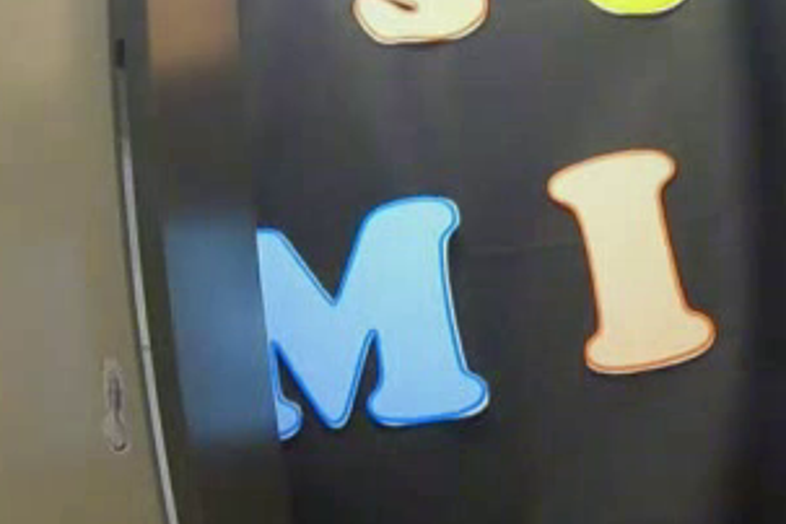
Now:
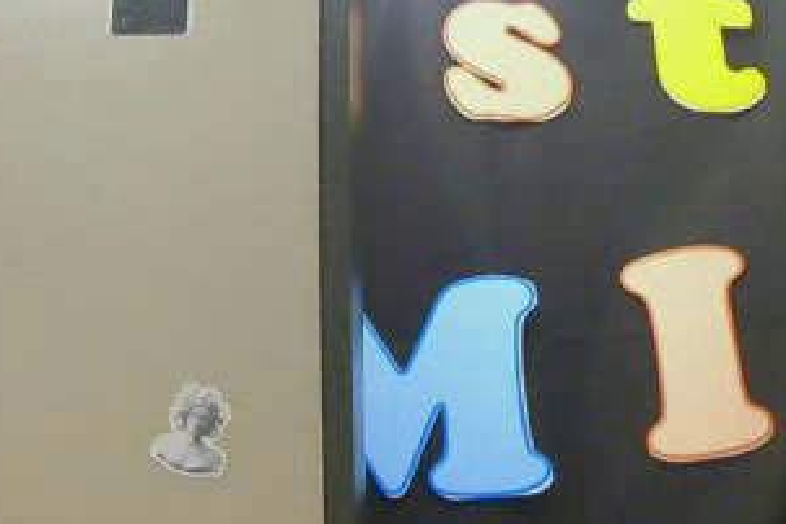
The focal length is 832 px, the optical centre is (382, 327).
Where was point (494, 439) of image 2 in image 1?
[428, 362]
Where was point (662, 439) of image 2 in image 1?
[600, 352]
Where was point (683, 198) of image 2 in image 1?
[609, 104]
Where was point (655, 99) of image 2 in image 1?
[575, 7]
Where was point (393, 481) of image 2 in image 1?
[332, 411]
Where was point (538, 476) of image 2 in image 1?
[474, 396]
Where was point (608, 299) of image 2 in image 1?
[537, 212]
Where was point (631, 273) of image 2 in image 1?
[559, 184]
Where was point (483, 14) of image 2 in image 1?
out of view
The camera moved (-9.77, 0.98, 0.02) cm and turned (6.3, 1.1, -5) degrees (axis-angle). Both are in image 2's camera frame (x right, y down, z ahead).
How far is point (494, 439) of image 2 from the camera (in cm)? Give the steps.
Match in image 1: (428, 362)
Lens distortion: too large to triangulate
Depth ~ 89.6 cm
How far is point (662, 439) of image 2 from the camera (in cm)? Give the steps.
Match in image 1: (600, 352)
Lens distortion: too large to triangulate
Depth ~ 87.8 cm
